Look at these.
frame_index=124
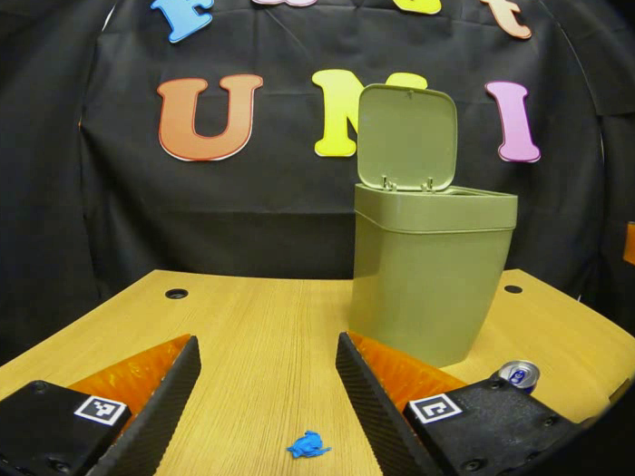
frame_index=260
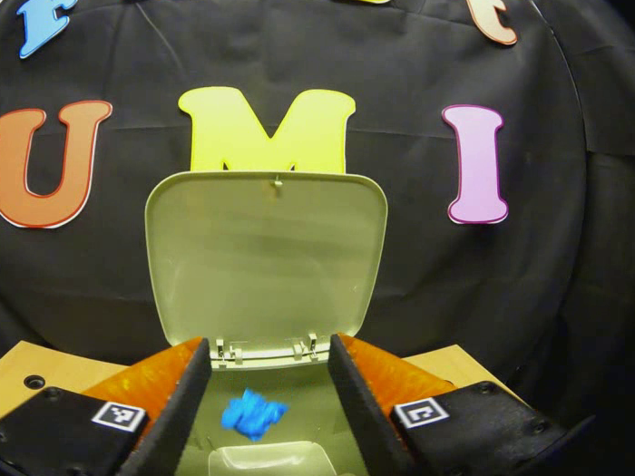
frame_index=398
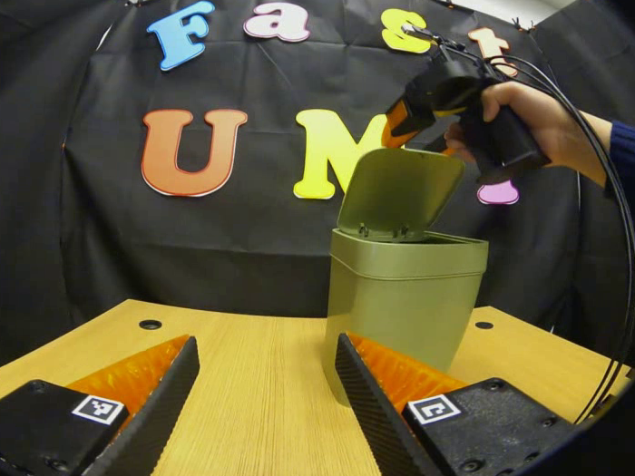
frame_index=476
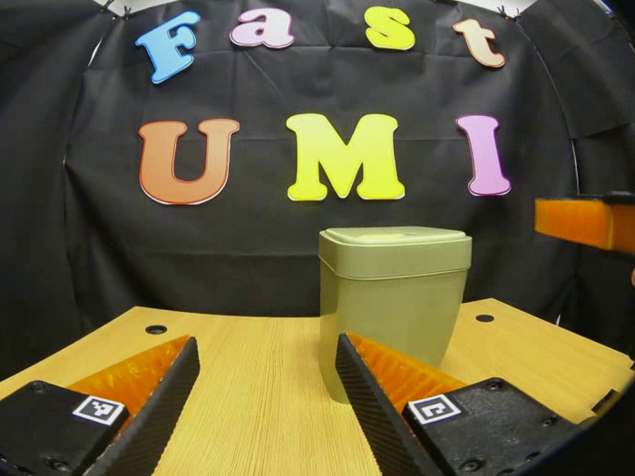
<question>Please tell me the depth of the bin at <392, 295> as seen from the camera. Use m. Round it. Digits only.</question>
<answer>0.33</answer>
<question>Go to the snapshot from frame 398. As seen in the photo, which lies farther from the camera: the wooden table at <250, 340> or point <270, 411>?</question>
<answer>wooden table at <250, 340></answer>
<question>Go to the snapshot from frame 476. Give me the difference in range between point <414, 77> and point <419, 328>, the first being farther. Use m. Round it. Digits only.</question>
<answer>0.46</answer>
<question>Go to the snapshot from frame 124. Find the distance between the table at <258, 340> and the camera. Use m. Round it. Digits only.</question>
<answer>0.41</answer>
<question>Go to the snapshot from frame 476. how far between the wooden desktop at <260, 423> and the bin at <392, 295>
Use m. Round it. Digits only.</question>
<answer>0.26</answer>
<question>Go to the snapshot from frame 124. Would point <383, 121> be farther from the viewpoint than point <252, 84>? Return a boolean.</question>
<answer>False</answer>
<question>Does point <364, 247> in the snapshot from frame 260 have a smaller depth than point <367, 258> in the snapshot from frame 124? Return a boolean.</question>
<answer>True</answer>
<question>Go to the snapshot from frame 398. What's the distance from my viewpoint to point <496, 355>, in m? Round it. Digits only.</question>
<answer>0.48</answer>
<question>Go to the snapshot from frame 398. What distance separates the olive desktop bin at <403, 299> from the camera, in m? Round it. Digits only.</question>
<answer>0.32</answer>
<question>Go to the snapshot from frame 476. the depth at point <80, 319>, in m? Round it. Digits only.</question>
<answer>0.66</answer>
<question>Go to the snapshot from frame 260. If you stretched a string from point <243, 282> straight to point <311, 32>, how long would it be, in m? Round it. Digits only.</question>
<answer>0.57</answer>
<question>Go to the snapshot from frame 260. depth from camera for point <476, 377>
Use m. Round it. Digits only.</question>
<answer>0.52</answer>
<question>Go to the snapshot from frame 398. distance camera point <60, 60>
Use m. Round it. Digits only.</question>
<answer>0.42</answer>
